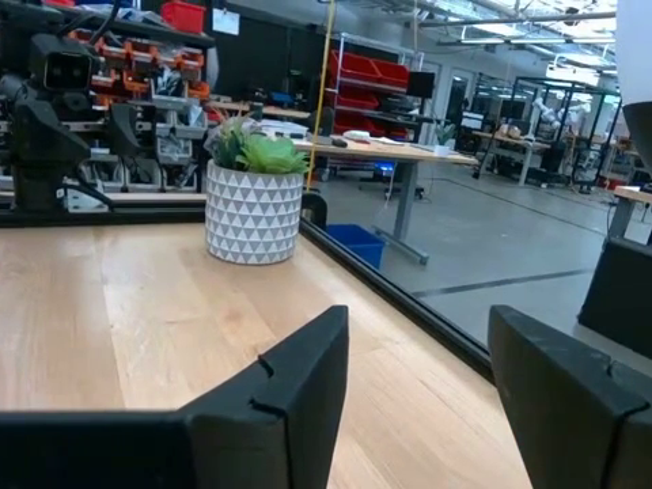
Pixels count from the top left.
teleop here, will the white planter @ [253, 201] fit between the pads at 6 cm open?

No.

